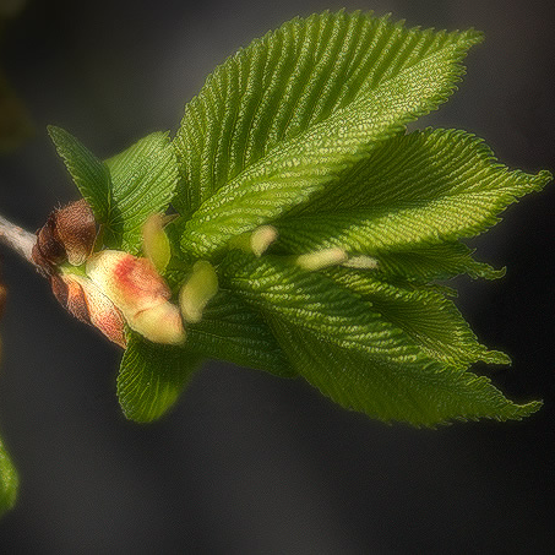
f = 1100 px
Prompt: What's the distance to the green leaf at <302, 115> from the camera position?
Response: 0.086 m

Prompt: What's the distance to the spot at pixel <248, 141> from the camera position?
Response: 0.087 m

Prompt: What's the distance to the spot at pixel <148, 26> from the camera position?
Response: 0.130 m

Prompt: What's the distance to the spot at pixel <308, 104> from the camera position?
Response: 0.086 m

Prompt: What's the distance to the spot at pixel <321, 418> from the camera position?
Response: 0.137 m

